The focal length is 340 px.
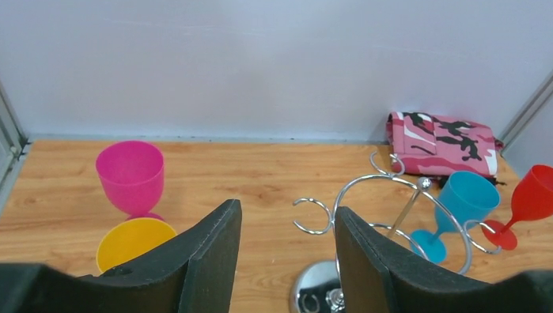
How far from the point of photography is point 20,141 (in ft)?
2.24

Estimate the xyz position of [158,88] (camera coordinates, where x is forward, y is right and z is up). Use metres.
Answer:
(0.679, -0.230, 0.131)

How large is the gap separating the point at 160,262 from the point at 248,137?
0.72 m

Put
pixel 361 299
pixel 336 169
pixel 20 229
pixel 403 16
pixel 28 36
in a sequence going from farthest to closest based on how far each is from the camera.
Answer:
pixel 336 169 > pixel 403 16 > pixel 28 36 > pixel 20 229 > pixel 361 299

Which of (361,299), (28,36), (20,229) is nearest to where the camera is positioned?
(361,299)

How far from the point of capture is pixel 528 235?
0.70 m

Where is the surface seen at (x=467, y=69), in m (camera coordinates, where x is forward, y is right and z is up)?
(0.772, 0.438, 0.199)

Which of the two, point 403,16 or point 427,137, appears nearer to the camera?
point 403,16

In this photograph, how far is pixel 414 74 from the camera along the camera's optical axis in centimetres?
75.6

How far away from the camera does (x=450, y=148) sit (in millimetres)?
763

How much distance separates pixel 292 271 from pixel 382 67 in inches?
18.30

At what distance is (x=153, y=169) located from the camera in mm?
499

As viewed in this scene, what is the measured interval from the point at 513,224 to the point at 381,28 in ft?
1.54

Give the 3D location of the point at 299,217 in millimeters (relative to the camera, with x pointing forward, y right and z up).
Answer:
(638, 44, -116)

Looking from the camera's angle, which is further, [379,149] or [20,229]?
[379,149]

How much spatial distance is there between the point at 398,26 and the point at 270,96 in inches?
11.47

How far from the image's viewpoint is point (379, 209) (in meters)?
0.69

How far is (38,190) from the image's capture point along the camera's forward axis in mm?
589

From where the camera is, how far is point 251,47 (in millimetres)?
651

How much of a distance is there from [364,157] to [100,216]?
0.56 metres

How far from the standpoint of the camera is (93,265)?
1.673 feet

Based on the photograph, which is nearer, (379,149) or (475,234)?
(475,234)

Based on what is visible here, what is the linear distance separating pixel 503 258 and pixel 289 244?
1.423 ft
